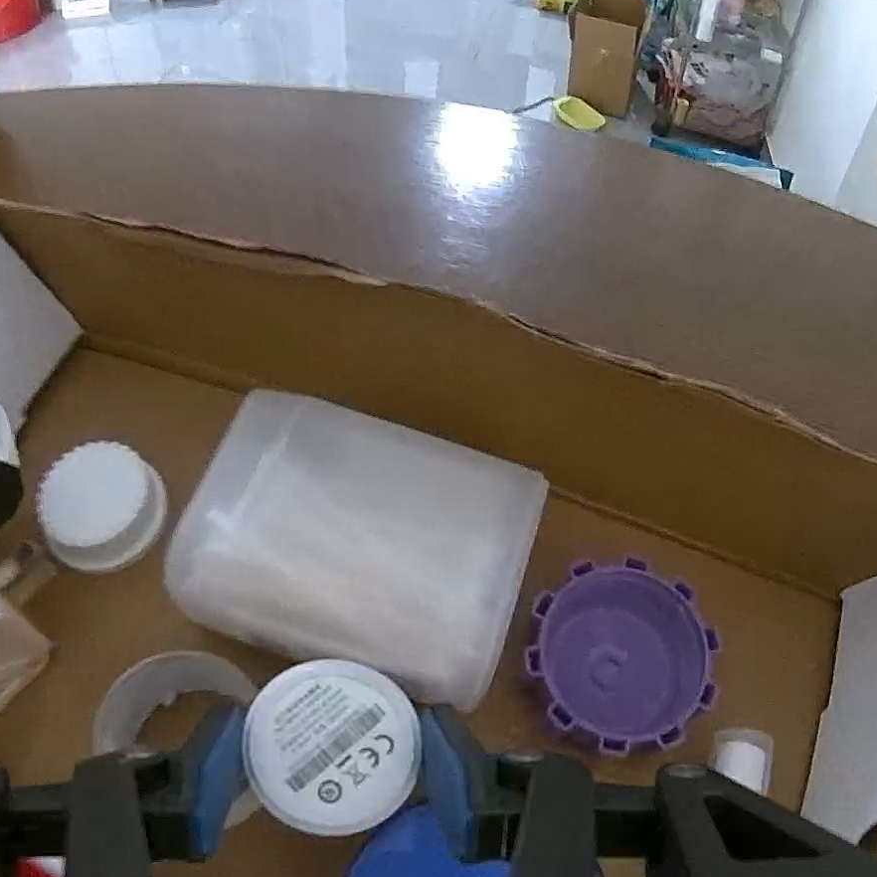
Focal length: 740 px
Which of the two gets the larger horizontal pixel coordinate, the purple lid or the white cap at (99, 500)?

the purple lid

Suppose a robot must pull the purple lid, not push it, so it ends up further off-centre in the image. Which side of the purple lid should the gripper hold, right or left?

right

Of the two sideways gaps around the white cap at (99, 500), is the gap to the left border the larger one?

no

